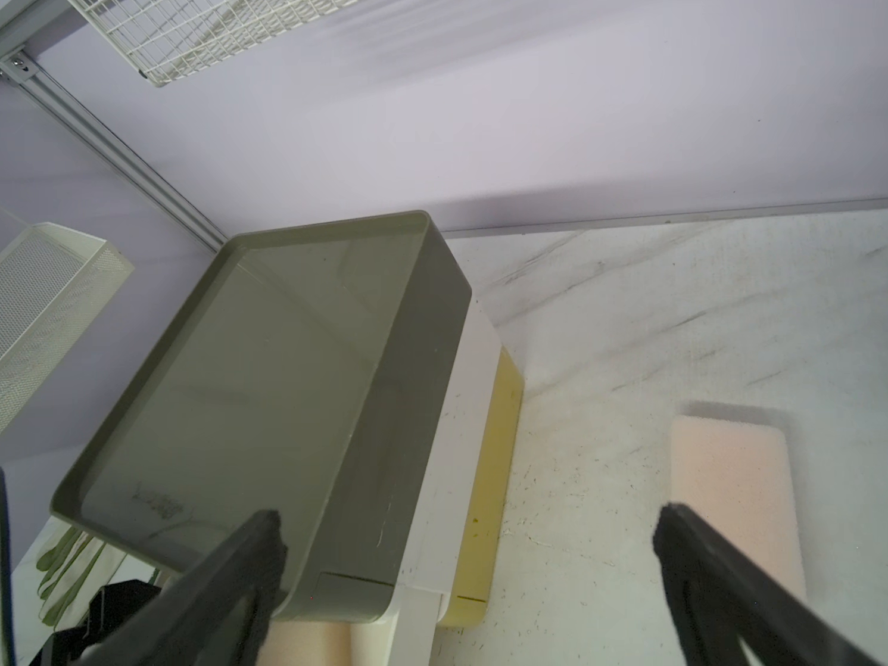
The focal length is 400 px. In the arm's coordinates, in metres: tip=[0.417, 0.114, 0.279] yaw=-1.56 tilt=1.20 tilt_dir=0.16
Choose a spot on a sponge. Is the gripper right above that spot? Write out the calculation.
Sponge: at (728, 458)
Where the gripper would land: (604, 623)
Gap right in the image ≈ 0.106 m
Gap up in the image ≈ 0.083 m
Image right, in the arm's axes = (cos(yaw), sin(yaw)) = (cos(-1.56), sin(-1.56)) = (0.011, -1.000)
Image up, in the arm's axes = (-sin(yaw), cos(yaw)) = (1.000, 0.011)
Move = gap right * image right + gap up * image up = 0.106 * (0.011, -1.000) + 0.083 * (1.000, 0.011) = (0.084, -0.105) m
New position = tip + move = (0.417, 0.114) + (0.084, -0.105) = (0.501, 0.009) m
Length of the move = sqrt(0.084^2 + (-0.105)^2) = 0.134 m
Lined up (within 0.02 m)? 0.134 >= 0.02, so no
